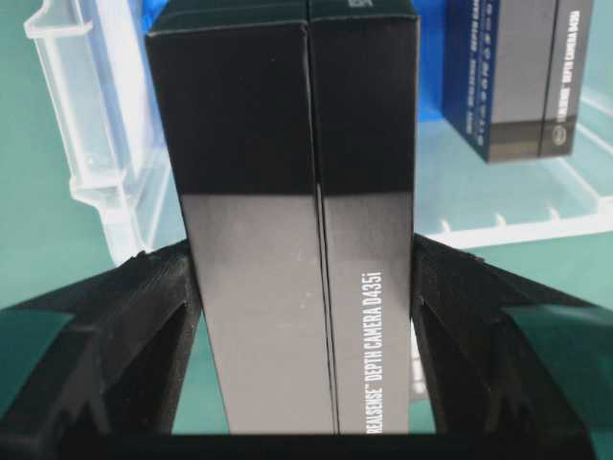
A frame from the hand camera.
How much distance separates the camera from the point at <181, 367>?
148 mm.
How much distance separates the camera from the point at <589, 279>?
567 mm.
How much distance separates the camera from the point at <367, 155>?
131 mm.
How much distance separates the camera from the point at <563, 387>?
88 mm.
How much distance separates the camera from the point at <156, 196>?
353 mm.
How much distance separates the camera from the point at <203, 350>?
544 mm.
